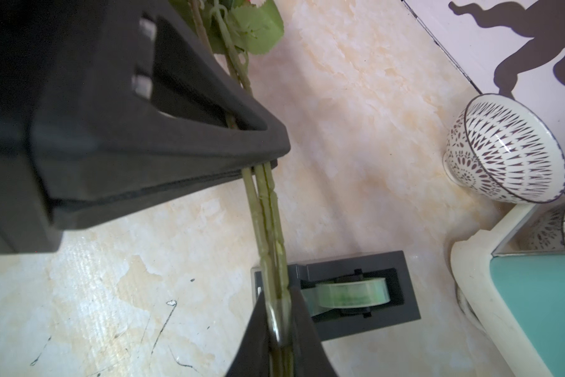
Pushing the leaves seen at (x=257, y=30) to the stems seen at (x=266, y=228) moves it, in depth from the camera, closer
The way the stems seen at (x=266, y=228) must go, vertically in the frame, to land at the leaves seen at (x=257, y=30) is up.
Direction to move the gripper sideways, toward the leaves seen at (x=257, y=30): left.
